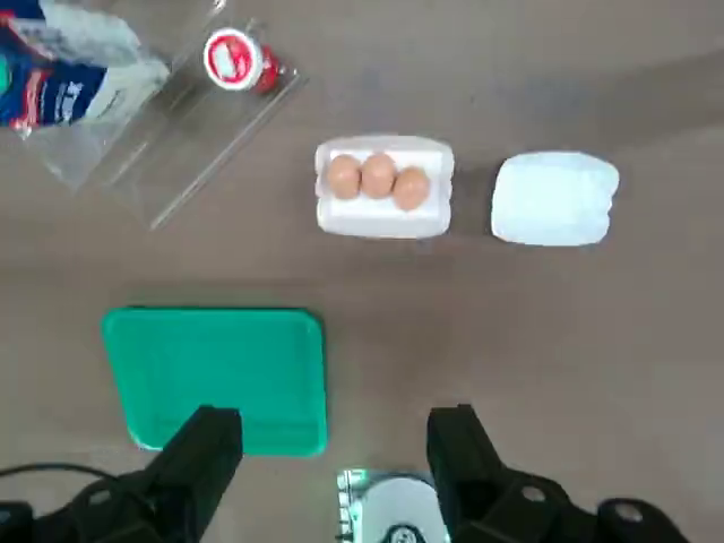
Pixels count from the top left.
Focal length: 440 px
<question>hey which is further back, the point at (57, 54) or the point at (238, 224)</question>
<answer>point at (238, 224)</answer>
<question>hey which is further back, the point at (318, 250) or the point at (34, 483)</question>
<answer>point at (34, 483)</answer>
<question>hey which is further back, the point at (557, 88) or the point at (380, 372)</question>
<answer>point at (380, 372)</answer>
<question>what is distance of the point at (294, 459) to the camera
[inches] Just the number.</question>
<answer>29.7</answer>
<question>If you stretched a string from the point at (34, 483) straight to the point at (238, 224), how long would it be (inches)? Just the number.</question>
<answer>26.6</answer>
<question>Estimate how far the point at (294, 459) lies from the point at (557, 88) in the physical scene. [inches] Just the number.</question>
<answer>27.1</answer>
